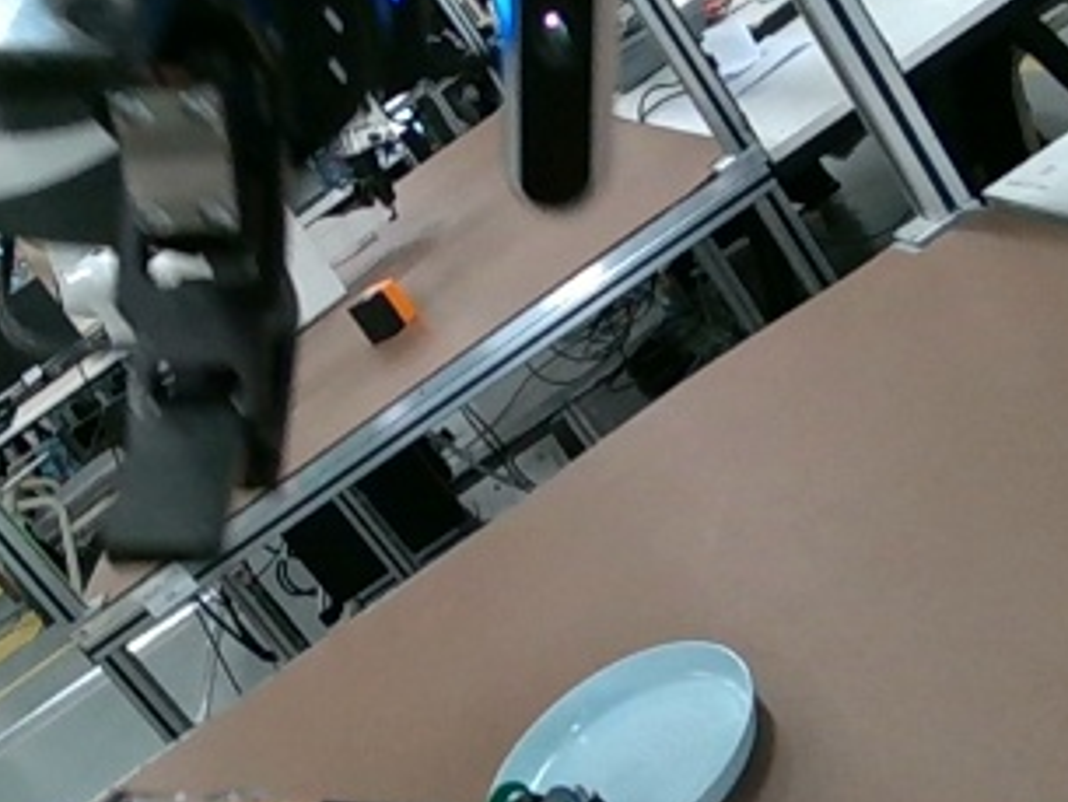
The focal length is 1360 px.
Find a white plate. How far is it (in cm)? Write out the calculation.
Pixel: (660, 733)
Edges: (607, 801), (679, 641)
Span in pixels = √((679 − 607)² + (801 − 641)²) = 175 px
Physical span ≈ 10.9 cm
Distance = focal length × physical span ÷ span in pixels = 1360 × 10.9 ÷ 175 = 84.7 cm
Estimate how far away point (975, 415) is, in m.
0.91
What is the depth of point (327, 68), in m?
0.29
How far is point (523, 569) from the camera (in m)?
1.15
